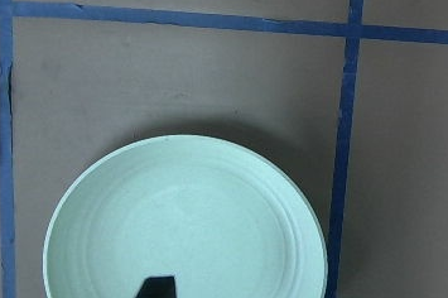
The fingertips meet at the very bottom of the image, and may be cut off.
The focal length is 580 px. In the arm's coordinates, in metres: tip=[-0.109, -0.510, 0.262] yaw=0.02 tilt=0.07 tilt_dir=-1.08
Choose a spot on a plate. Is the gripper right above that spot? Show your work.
Plate: pixel (192, 208)
Where the gripper would land: (311, 96)
Error right in the picture ≈ -0.089 m
Error up in the picture ≈ -0.082 m
Picture right, in the arm's axes = (cos(yaw), sin(yaw)) = (cos(0.02), sin(0.02)) = (1.000, 0.020)
Picture up, in the arm's axes = (-sin(yaw), cos(yaw)) = (-0.020, 1.000)
Move = error right × picture right + error up × picture up = -0.089 × (1.000, 0.020) + (-0.082) × (-0.020, 1.000) = (-0.087, -0.084) m
Goal = tip + move = (-0.109, -0.510) + (-0.087, -0.084) = (-0.196, -0.594) m
Distance to move = √((-0.087)² + (-0.084)²) = 0.121 m
Lined up (within 0.02 m)? 0.121 ≥ 0.02, so no
